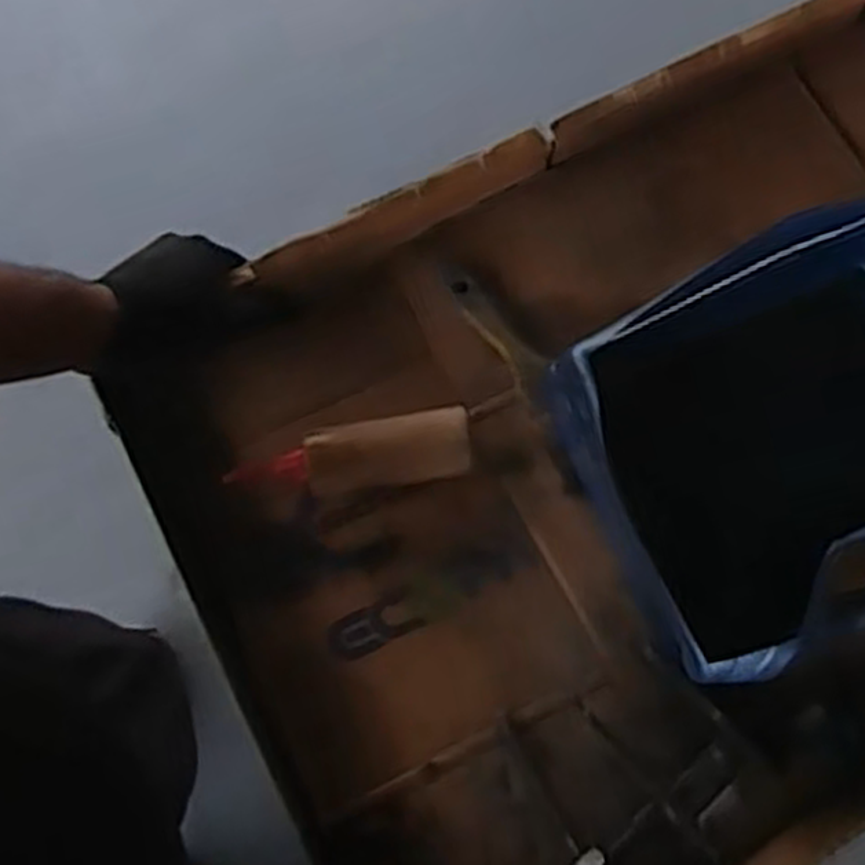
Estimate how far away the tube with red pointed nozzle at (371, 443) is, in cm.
66.7
